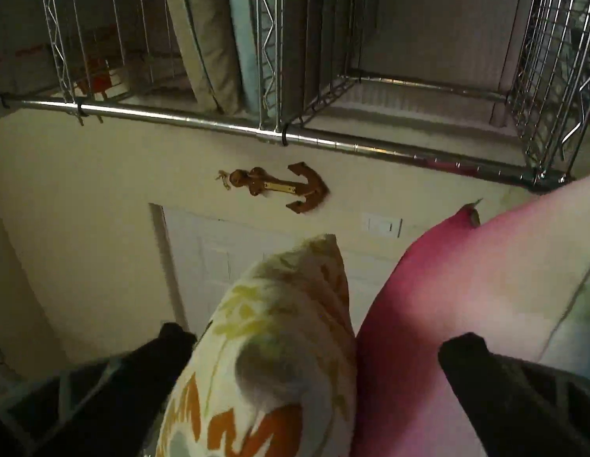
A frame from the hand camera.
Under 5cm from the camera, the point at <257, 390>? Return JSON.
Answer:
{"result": false}
